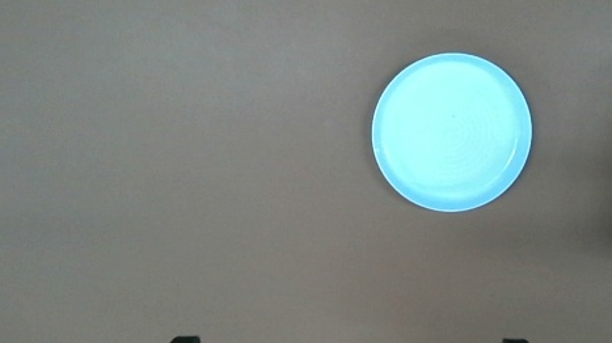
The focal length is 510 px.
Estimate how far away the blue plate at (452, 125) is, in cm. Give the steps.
True size ≈ 18.5 cm
Opposite edges: (372, 132), (531, 132)
Size in the image = 531 - 372 = 159 px
Depth = focal length * true size / size in the image = 510 * 18.5 / 159 = 59.3 cm
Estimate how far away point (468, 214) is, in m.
0.627
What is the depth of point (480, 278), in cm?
63.9
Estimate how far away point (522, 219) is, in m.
0.624
